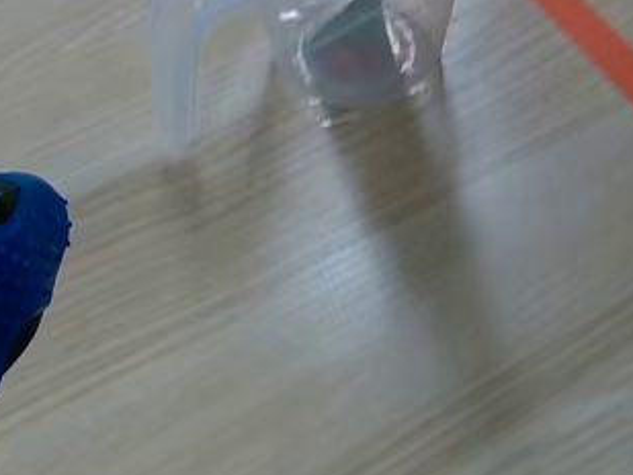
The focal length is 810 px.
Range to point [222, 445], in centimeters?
28.6 cm
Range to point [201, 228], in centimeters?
32.3 cm
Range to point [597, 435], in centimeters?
27.9 cm
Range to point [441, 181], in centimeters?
32.5 cm
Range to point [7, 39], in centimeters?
37.2 cm
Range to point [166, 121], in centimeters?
34.0 cm
